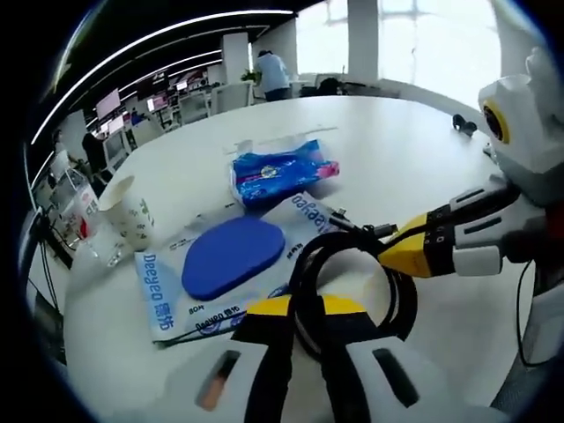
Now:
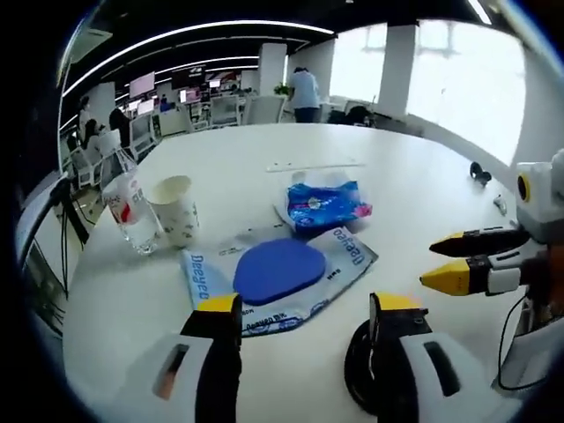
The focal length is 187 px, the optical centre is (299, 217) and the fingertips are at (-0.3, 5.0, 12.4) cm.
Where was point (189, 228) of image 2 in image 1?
[142, 228]
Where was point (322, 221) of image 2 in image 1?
[277, 189]
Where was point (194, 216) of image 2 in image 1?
[144, 214]
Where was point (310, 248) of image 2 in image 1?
[265, 223]
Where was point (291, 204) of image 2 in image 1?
[239, 178]
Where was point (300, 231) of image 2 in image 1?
[250, 205]
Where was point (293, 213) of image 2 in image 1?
[243, 187]
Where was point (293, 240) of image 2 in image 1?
[245, 217]
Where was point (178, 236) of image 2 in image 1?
[134, 239]
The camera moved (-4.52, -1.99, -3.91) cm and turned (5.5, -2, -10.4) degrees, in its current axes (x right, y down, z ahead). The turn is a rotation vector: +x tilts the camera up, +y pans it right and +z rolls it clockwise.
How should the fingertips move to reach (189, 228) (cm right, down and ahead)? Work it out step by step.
Match in image 1: (142, 228)
Lens distortion: too large to triangulate
Depth by eye ≈ 21.6 cm
Right of the camera ≈ -14.5 cm
Down from the camera ≈ 1.5 cm
Offset = (right, down, depth) - fingertips = (-14.5, 1.5, 21.6) - (-0.3, 5.0, 12.4) = (-14.2, -3.5, 9.2) cm
Between the fingers? no
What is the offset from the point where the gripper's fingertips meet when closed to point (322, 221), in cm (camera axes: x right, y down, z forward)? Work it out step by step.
Match in image 1: (277, 189)
Lens distortion: small
Without the rotation = (277, 189) rotated by (-5.5, 2, 10.4) degrees = (287, 204)
Shift in x = 287 - 322 = -35 px
Pixels from centre = 287 - 299 = -12 px
Depth = (focal length * move right - pixels from centre * move ahead) / shift = (187 * (-4.52) - (-12) * (-3.91)) / (-35) = (-845.24 - 46.92) / (-35) = -892.16 / (-35) = 25.5 cm
Right of the camera = (x - centre x) * depth / focal length = (322 - 299) * 25.5 / 187 = 3.1 cm
Down from the camera = (y - centre y) * depth / focal length = (221 - 217) * 25.5 / 187 = 0.5 cm
Offset = (right, down, depth) - fingertips = (3.1, 0.5, 25.5) - (-0.3, 5.0, 12.4) = (3.4, -4.5, 13.1) cm
Between the fingers? no
